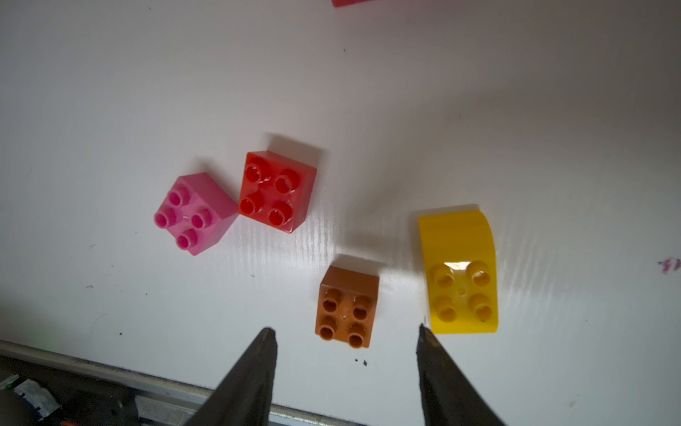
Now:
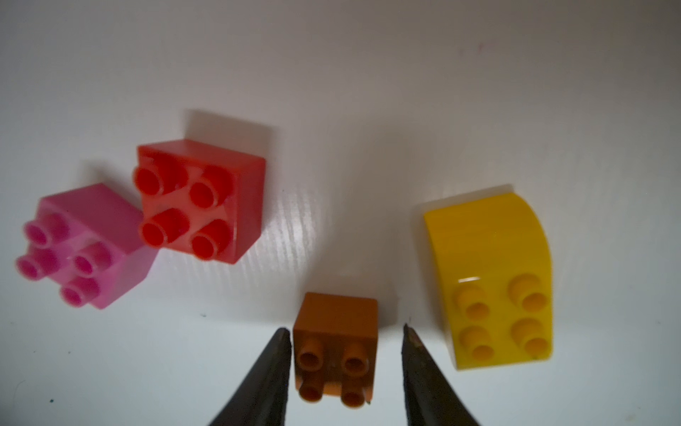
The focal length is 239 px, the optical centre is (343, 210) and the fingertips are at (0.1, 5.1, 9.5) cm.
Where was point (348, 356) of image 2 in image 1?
[356, 306]
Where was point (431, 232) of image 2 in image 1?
[421, 230]
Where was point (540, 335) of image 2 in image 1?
[487, 305]
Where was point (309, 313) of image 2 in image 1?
[332, 274]
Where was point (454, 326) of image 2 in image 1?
[430, 295]
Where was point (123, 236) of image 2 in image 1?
[218, 207]
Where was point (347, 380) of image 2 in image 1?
[353, 325]
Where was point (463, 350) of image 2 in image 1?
[435, 311]
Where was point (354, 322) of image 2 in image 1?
[362, 286]
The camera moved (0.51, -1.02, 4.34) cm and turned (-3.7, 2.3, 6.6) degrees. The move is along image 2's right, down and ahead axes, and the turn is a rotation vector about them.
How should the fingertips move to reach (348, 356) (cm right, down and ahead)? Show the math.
Same point in image 1: (356, 306)
Lens distortion: small
Without the rotation = (356, 306) rotated by (3.7, -2.3, -6.6) degrees = (356, 287)
Shift in y = 287 − 356 = -69 px
Pixels from centre = 287 − 210 = 77 px
Depth = (focal length × move down − pixels from centre × move ahead) / shift = (239 × (-1.02) − 77 × 4.34) / (-69) = (-243.78 − 334.18) / (-69) = -577.96 / (-69) = 8.4 cm
Right of the camera ≈ 0.2 cm
Down from the camera ≈ 4.8 cm
From the fingertips = (right, down, depth) − fingertips = (0.2, 4.8, 8.4) − (0.1, 5.1, 9.5) = (0.1, -0.3, -1.1) cm
Between the fingers? yes
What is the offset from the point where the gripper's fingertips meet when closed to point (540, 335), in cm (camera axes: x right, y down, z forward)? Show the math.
Same point in image 1: (487, 305)
Lens distortion: small
Without the rotation = (487, 305) rotated by (3.7, -2.3, -6.6) degrees = (480, 270)
Shift in y = 270 − 335 = -65 px
Pixels from centre = 270 − 210 = 60 px
Depth = (focal length × move down − pixels from centre × move ahead) / shift = (239 × (-1.02) − 60 × 4.34) / (-65) = (-243.78 − 260.4) / (-65) = -504.18 / (-65) = 7.8 cm
Right of the camera ≈ 6.4 cm
Down from the camera ≈ 3.8 cm
From the fingertips = (right, down, depth) − fingertips = (6.4, 3.8, 7.8) − (0.1, 5.1, 9.5) = (6.3, -1.3, -1.7) cm
Between the fingers? no
